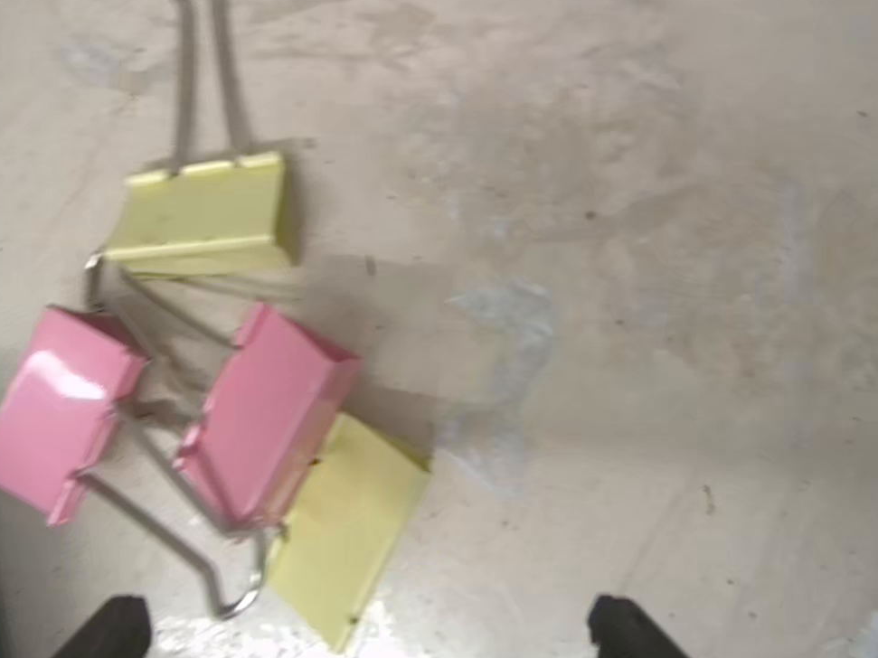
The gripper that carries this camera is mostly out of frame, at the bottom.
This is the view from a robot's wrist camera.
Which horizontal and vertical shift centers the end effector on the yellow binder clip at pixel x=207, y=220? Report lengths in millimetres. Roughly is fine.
49 mm to the left, 26 mm up
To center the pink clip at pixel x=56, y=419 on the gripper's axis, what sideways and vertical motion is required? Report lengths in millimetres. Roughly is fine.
91 mm to the left, 21 mm down
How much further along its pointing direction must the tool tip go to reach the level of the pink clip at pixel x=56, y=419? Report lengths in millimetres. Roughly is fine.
approx. 79 mm
